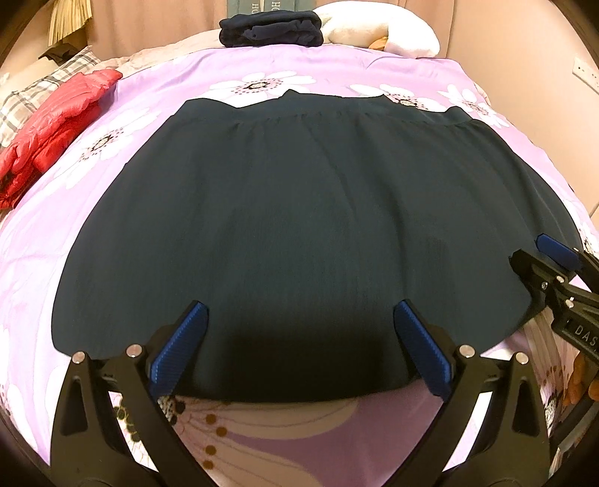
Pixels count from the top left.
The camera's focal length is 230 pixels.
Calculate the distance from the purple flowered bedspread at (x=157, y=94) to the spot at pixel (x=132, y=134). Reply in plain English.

About 0.228m.

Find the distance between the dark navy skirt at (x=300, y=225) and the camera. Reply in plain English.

It's roughly 0.132m from the lens.

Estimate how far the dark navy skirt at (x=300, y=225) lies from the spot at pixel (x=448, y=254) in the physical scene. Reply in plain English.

My estimate is 0.094m.

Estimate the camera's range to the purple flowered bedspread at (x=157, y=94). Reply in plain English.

The depth is 0.413m.

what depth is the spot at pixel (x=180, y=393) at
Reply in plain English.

Roughly 0.088m.

